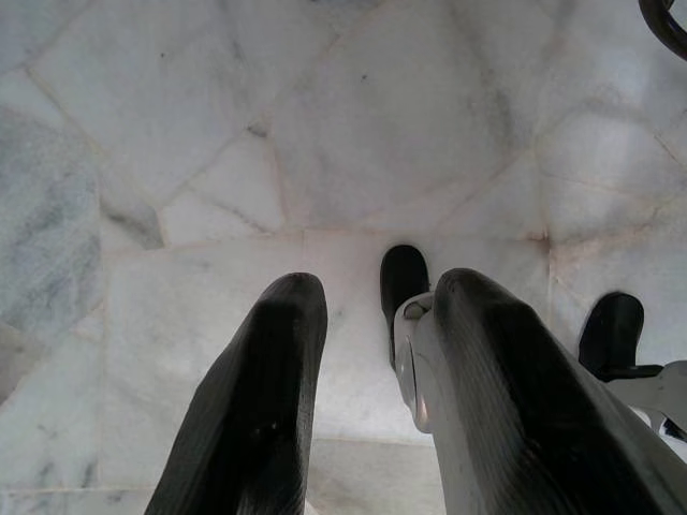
foreground pick, pixel 648,18 vs pixel 668,76: pixel 648,18
straight-line distance pixel 535,85 to pixel 438,254: 0.285m
distance camera to pixel 340,197: 0.652m
pixel 535,85 distance to camera: 0.637m
pixel 456,177 range from camera: 0.642m
depth of pixel 438,254: 0.646m
pixel 624,321 camera distance: 0.613m
